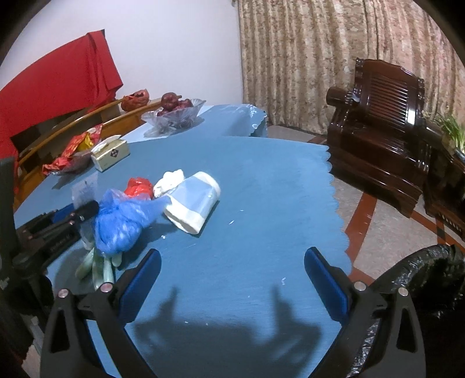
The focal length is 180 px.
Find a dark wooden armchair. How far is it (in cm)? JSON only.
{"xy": [377, 143], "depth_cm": 77.8}
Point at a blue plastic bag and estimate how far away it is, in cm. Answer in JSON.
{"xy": [121, 218], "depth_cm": 18.0}
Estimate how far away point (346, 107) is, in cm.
89.1
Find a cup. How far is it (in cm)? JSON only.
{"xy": [194, 197], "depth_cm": 23.9}
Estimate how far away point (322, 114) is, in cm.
167.2
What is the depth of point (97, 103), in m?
0.832
